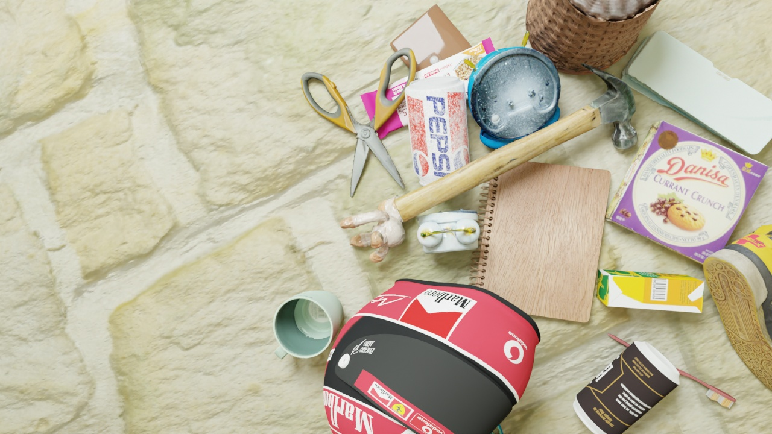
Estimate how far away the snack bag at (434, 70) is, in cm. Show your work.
Edge pixels: (365, 108), (495, 49)
Real span across the view ≈ 19.8 cm
Span in the image = √((495 − 365)² + (108 − 49)²) = 143 px
Focal length ≈ 550 px
Depth = focal length × real span / span in the image = 550 × 19.8 / 143 = 76.2 cm
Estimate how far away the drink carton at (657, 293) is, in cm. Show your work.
Edge pixels: (596, 287), (703, 294)
Real span across the view ≈ 14.2 cm
Span in the image = √((703 − 596)² + (294 − 287)²) = 107 px
Depth = focal length × real span / span in the image = 550 × 14.2 / 107 = 73.0 cm
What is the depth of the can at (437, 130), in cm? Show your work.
Edge pixels: (433, 77), (444, 175)
Real span across the view ≈ 13.3 cm
Span in the image = √((444 − 433)² + (175 − 77)²) = 99 px
Depth = focal length × real span / span in the image = 550 × 13.3 / 99 = 73.9 cm
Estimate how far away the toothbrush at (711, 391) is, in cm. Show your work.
Edge pixels: (608, 334), (733, 404)
Real span across the view ≈ 19.6 cm
Span in the image = √((733 − 608)² + (404 − 334)²) = 143 px
Depth = focal length × real span / span in the image = 550 × 19.6 / 143 = 75.4 cm
